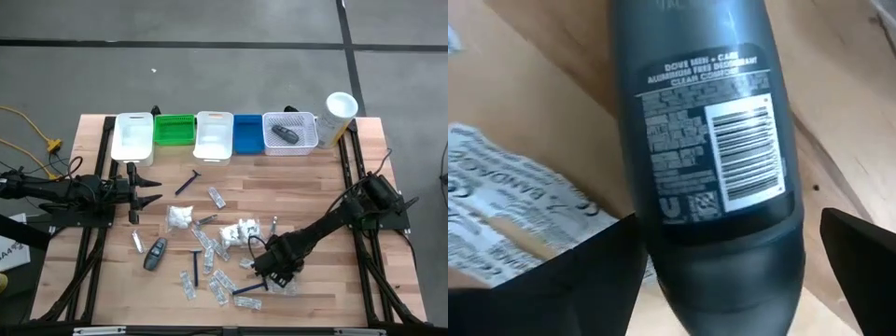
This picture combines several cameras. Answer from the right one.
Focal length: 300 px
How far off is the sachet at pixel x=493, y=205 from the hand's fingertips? 8.5 cm
